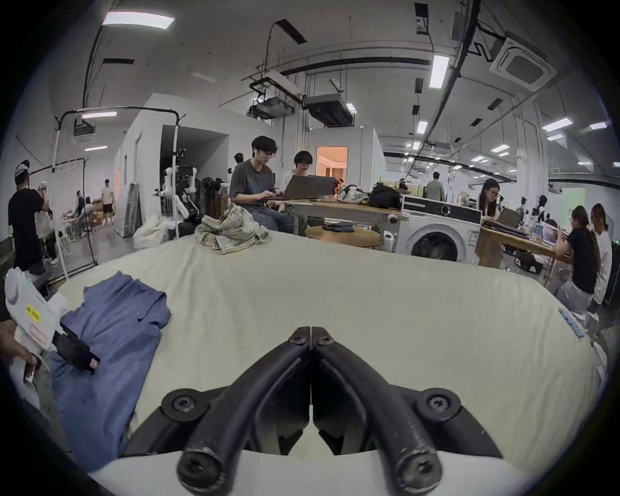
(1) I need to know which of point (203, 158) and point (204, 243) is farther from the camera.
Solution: point (203, 158)
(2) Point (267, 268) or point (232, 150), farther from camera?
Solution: point (232, 150)
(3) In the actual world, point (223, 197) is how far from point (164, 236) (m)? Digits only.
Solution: 2.15
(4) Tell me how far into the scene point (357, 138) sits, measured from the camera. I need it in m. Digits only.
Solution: 5.17
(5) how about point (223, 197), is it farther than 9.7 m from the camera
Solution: No.
